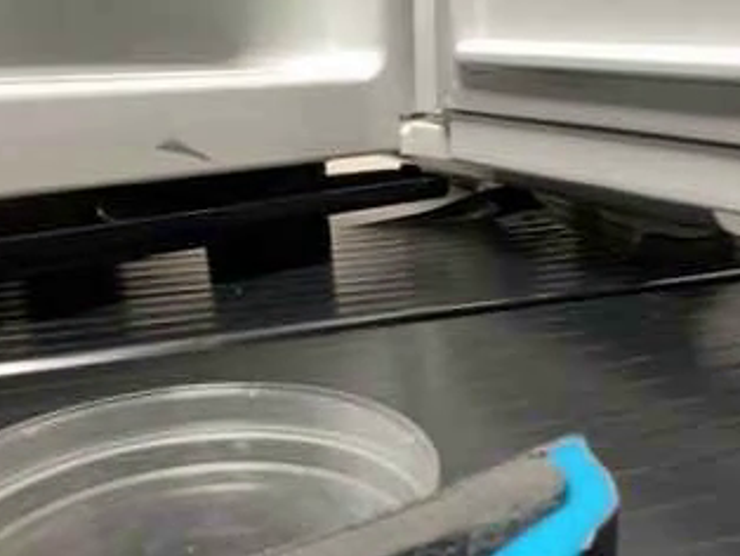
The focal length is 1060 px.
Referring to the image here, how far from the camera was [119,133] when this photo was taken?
15.38 inches

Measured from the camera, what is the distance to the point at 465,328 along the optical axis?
350mm

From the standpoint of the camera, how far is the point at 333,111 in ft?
1.497

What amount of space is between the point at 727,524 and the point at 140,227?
245mm

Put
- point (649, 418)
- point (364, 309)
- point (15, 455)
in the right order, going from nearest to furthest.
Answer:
point (15, 455) → point (649, 418) → point (364, 309)

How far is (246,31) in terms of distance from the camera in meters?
0.540

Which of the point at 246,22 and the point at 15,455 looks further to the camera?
the point at 246,22

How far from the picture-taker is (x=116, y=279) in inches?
17.01

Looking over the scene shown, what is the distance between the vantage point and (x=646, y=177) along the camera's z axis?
35.7 cm

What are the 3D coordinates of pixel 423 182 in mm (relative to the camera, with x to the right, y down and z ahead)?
(24, -43, 481)

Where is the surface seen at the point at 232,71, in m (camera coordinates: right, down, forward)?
(-0.055, -0.083, 0.446)

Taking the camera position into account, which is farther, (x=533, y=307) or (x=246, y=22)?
(x=246, y=22)

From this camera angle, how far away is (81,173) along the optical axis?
383mm

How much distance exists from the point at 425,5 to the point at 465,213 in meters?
0.101

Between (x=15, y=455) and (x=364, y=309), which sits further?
(x=364, y=309)

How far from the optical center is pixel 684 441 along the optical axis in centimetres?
25.7

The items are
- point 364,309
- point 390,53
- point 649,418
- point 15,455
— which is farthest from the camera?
point 390,53

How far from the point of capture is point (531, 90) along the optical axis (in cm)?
40.0

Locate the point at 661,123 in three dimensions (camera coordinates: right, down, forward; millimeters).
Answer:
(95, -51, 344)

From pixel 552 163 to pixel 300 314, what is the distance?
11.2 centimetres

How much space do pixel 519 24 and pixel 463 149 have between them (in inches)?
2.49

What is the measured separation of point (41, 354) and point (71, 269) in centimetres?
5.7

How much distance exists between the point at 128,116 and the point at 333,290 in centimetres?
9.4
